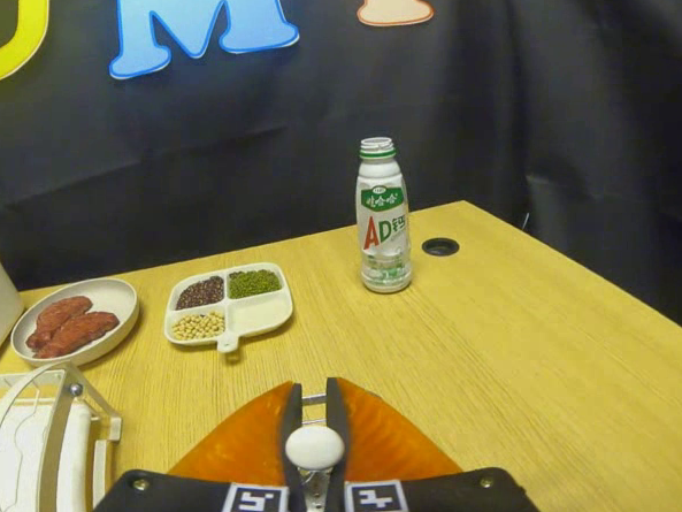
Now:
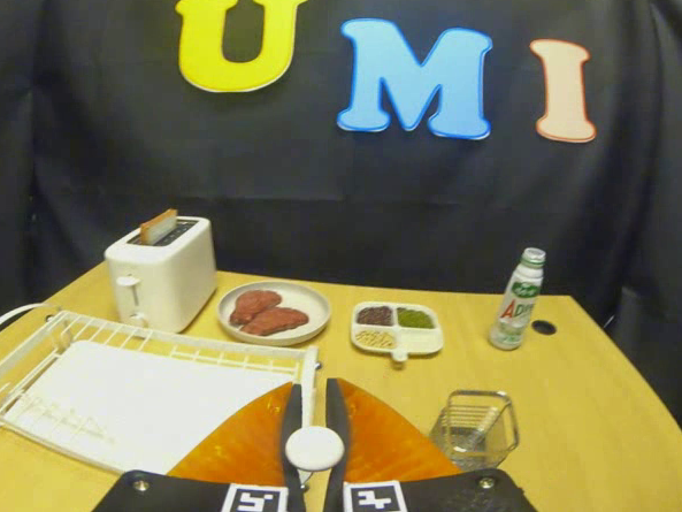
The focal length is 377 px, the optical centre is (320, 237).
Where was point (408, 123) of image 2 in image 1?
[195, 50]
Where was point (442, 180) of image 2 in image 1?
[256, 105]
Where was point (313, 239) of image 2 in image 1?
[122, 220]
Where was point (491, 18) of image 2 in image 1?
out of view
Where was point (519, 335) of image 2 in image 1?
[402, 266]
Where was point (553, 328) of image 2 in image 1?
[454, 245]
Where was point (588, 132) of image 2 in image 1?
[423, 12]
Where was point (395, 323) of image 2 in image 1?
[225, 297]
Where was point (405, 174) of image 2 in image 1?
[208, 110]
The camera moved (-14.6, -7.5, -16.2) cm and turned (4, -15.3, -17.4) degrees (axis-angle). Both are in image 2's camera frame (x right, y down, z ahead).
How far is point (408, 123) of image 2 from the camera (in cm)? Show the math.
Match in image 1: (195, 50)
Lens distortion: too large to triangulate
Depth by eye ≈ 75.6 cm
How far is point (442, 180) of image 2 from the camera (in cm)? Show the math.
Match in image 1: (256, 105)
Lens distortion: too large to triangulate
Depth by eye ≈ 78.5 cm
